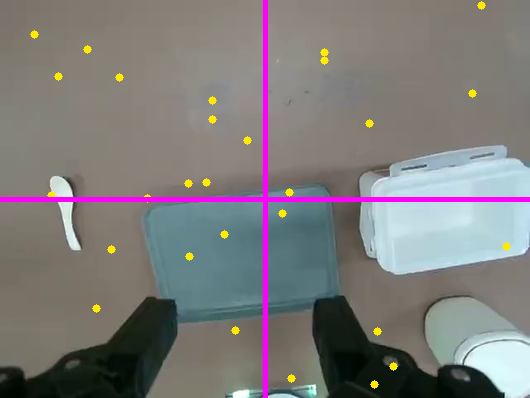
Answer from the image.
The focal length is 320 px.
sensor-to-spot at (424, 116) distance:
21.8 inches.
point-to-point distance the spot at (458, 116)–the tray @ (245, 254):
17.9 inches.
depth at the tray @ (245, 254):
24.1 inches.
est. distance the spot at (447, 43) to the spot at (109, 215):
26.4 inches.
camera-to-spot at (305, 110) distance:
21.9 inches.
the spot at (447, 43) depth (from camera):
20.7 inches.
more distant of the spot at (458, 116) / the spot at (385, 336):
The spot at (385, 336).
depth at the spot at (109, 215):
23.9 inches.
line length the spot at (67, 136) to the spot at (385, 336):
28.7 inches.
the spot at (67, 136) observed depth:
22.6 inches.
